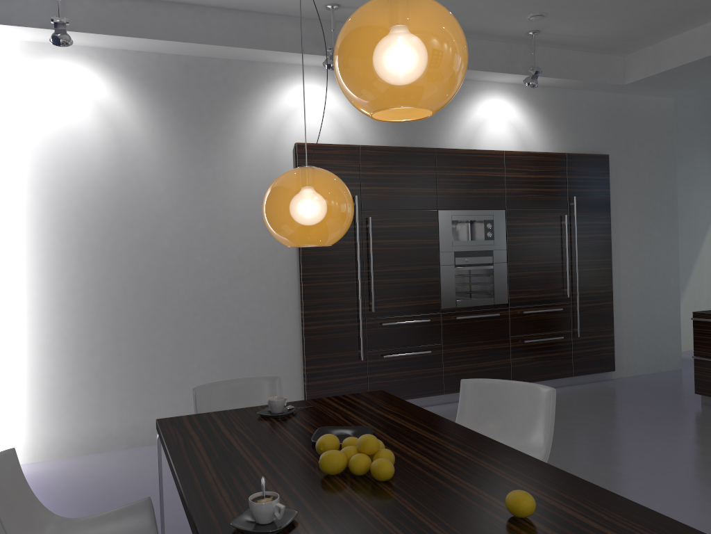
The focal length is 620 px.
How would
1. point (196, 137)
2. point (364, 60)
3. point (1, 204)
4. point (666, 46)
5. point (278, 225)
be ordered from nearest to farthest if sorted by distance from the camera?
point (364, 60) → point (278, 225) → point (1, 204) → point (196, 137) → point (666, 46)

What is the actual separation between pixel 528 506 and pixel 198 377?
4.00 metres

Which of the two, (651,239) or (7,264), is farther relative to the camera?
(651,239)

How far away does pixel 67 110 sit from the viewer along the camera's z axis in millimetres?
4777

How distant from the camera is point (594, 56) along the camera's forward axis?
21.0 ft

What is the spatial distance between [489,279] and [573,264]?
108 centimetres

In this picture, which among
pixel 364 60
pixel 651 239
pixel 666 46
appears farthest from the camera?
pixel 651 239

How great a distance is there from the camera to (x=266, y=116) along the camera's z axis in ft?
17.7

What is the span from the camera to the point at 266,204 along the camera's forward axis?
2.31m

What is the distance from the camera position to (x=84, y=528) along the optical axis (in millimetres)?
2380

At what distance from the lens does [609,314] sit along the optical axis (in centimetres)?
681

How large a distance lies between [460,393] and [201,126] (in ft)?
10.6

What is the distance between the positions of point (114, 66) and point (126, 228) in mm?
1289

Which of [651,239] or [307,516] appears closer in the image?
[307,516]

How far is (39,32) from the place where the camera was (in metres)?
4.51

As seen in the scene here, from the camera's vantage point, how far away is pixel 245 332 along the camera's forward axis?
5316mm

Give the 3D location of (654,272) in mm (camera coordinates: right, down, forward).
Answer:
(3471, 69, 7151)

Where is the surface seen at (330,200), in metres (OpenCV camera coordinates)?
(-0.09, -0.24, 2.26)

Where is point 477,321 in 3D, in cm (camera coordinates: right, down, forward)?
(122, 54, 615)

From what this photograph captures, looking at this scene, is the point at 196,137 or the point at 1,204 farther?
the point at 196,137

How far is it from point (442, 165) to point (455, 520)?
186 inches

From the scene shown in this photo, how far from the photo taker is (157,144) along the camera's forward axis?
5.04m

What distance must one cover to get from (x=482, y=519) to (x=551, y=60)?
559 centimetres
